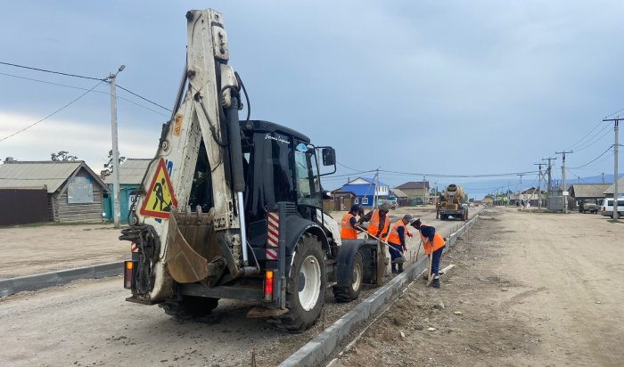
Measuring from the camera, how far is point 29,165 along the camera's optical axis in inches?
1190

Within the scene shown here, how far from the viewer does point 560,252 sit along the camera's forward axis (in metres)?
14.5

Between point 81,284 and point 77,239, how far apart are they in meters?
9.51

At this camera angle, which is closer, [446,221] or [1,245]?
[1,245]

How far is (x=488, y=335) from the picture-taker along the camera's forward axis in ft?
19.1

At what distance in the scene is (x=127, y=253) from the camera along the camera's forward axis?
1314 cm

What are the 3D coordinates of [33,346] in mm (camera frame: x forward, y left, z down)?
(5137, 3209, 1874)

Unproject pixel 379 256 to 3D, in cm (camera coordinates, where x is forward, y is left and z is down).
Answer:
(816, -123, 135)

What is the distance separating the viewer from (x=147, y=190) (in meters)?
5.12

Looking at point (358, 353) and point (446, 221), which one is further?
point (446, 221)

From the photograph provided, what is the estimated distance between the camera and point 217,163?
16.2 ft

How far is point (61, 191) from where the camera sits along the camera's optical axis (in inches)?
1061

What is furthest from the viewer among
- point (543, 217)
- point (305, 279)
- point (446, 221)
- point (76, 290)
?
point (543, 217)

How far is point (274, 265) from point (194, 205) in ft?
4.31

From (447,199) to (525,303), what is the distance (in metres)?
26.9

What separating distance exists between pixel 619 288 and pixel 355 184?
6366cm

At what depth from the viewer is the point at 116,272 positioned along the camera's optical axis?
10445 mm

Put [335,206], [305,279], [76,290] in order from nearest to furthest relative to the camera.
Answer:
[305,279]
[76,290]
[335,206]

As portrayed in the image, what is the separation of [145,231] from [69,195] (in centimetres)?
2617

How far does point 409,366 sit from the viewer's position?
4738 millimetres

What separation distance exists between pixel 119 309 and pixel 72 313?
0.63 m

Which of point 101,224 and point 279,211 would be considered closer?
point 279,211

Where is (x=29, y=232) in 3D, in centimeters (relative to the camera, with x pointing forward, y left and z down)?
(2098, 1328, 229)
